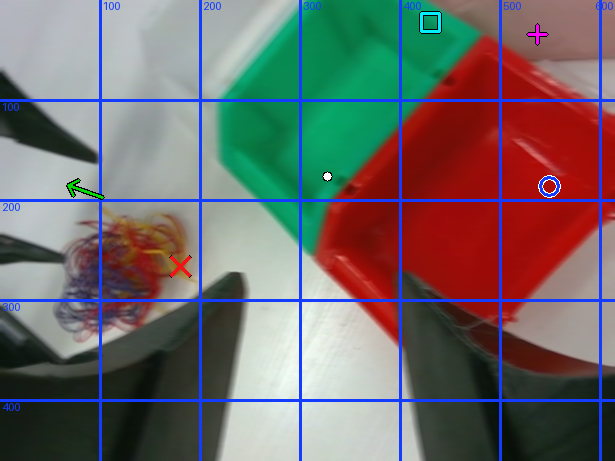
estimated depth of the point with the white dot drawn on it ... 35.1 centimetres
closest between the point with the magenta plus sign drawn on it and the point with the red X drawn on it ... the point with the magenta plus sign drawn on it
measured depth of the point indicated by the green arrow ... 46.7 centimetres
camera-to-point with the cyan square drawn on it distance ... 26.1 centimetres
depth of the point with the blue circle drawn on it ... 28.7 centimetres
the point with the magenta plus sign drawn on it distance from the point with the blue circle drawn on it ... 11.1 centimetres
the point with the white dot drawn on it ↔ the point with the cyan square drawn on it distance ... 13.9 centimetres
